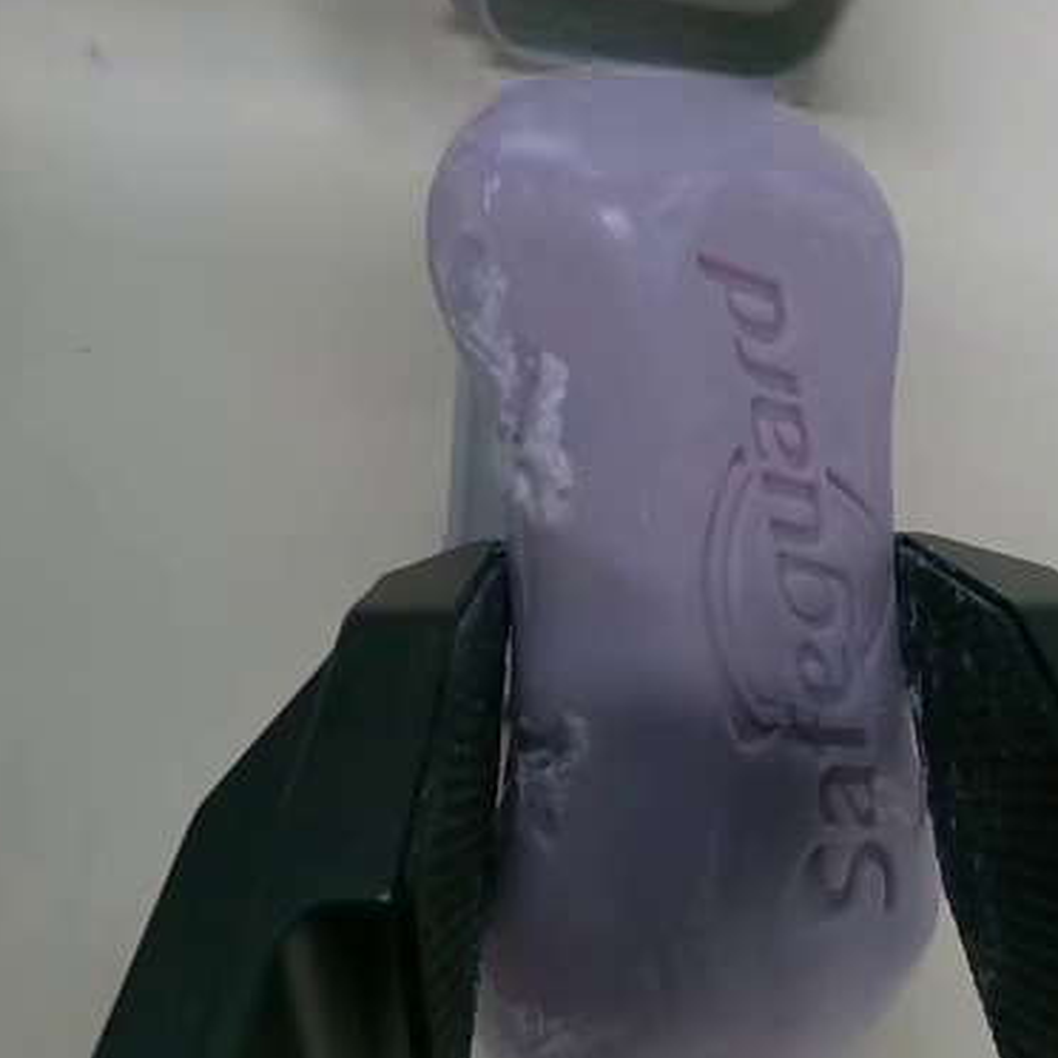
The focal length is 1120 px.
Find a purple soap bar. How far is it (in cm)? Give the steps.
Location: (664, 263)
Endpoints: (515, 606), (892, 582)
Size in pixels = sqrt((892 - 515)**2 + (606 - 582)**2) = 378 px
Actual size ~ 3.1 cm
Distance from the camera = focal length * actual size / size in pixels = 1120 * 3.1 / 378 = 9.2 cm
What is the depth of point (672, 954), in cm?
8.4
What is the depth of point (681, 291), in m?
0.091
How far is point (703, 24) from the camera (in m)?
0.188
